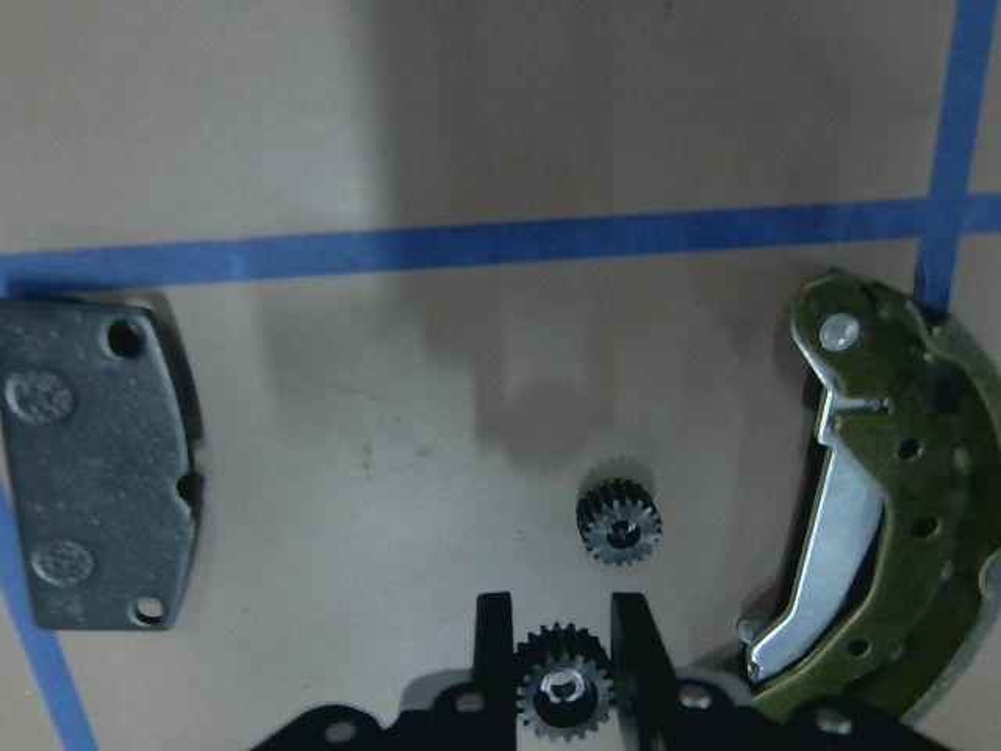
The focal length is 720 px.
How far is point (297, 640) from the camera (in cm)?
20.2
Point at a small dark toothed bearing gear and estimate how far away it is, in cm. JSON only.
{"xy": [620, 524], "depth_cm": 19.1}
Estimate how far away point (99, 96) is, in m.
0.145
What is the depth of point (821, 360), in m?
0.169
